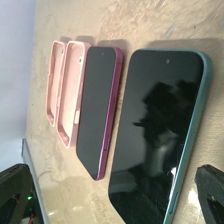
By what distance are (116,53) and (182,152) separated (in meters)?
0.106

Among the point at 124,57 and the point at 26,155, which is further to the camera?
the point at 26,155

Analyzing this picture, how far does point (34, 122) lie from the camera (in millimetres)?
558

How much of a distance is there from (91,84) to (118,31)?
6.5 cm

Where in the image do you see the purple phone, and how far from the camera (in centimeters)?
(98,109), 19.7 centimeters

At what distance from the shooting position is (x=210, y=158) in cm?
10.4

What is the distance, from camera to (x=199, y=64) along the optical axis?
0.325 feet

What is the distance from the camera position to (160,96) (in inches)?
4.84

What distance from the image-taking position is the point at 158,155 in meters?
0.125

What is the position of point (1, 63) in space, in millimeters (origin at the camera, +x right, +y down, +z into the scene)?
(-380, -168, 623)

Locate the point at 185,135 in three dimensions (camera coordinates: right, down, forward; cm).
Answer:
(4.3, 1.4, 10.7)

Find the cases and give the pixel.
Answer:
(72, 89)

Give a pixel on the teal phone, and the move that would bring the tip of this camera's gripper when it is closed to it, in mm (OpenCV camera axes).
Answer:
[158, 135], offset (31, -17, 29)

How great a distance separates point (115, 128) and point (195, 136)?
0.297ft

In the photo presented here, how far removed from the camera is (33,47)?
59.0cm

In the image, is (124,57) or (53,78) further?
(53,78)

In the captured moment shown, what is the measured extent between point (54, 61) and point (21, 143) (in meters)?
0.539

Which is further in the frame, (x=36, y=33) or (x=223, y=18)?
(x=36, y=33)

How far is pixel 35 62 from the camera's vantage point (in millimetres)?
563

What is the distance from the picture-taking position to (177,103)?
112 millimetres
